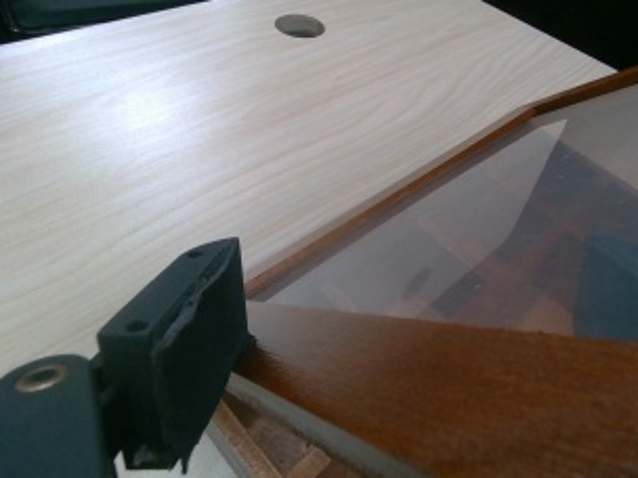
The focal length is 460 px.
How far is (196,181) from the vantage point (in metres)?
0.31

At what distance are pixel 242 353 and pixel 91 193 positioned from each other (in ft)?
0.78

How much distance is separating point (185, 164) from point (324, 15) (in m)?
0.26

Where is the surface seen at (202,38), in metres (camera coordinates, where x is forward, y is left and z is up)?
(0.423, 0.104, 0.181)

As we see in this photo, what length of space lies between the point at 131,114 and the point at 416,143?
0.21m

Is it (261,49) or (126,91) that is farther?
(261,49)

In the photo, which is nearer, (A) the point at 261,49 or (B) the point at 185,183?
(B) the point at 185,183

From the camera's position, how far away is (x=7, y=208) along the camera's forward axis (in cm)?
28.1

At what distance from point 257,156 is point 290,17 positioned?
0.22m

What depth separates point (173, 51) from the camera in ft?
1.33

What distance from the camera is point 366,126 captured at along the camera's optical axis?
1.179 feet

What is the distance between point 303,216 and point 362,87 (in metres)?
0.16

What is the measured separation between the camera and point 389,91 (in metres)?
0.40

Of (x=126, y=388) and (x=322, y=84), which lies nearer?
(x=126, y=388)

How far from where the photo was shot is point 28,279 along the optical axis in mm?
252

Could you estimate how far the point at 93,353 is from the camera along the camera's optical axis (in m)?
0.23

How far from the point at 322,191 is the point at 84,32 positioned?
26.8cm

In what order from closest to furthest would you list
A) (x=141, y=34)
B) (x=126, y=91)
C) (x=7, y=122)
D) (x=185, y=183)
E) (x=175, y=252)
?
(x=175, y=252) < (x=185, y=183) < (x=7, y=122) < (x=126, y=91) < (x=141, y=34)

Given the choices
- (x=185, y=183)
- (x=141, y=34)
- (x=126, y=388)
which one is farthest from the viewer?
(x=141, y=34)

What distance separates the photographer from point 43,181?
0.30 meters

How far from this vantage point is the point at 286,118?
0.36 metres

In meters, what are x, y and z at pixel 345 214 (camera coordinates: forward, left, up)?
(0.293, -0.017, 0.016)

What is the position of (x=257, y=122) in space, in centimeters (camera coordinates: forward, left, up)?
(35.1, 4.6, 8.8)
